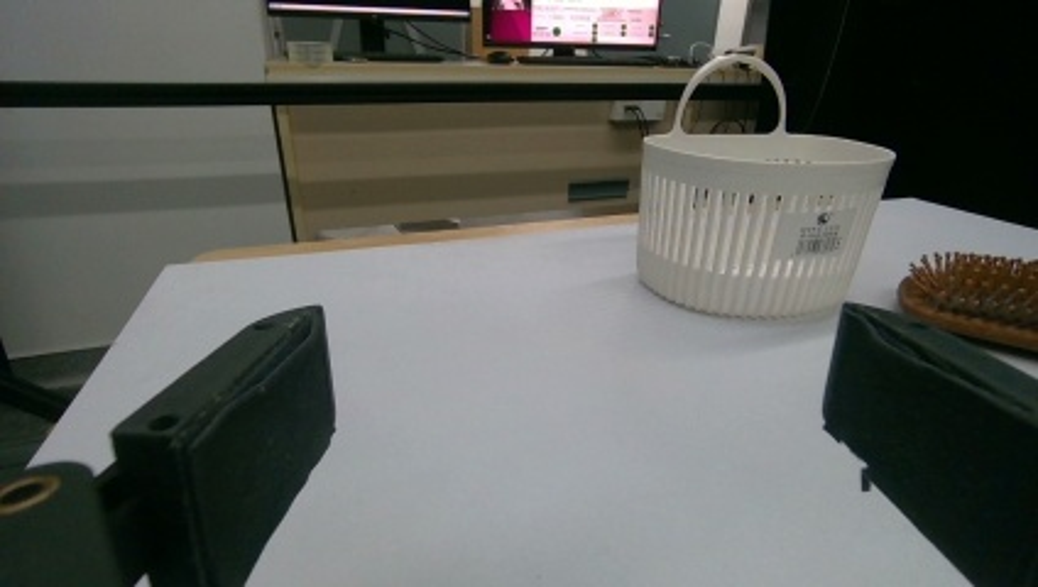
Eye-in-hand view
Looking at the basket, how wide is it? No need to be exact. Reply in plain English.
151 mm or so.

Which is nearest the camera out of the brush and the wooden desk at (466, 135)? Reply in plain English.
the brush

